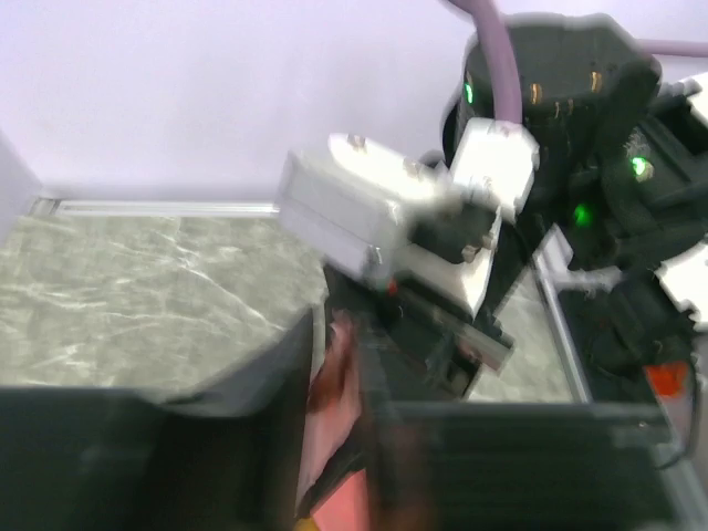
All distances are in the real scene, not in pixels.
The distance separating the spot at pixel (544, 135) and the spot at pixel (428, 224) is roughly 8 cm.
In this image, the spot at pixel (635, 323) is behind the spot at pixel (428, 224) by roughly 28 cm.
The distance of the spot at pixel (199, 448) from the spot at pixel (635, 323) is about 45 cm.
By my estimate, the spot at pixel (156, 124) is 56 cm from the camera.
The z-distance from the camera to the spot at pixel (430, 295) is 15 cm.
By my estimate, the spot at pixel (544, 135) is 16 cm from the camera.
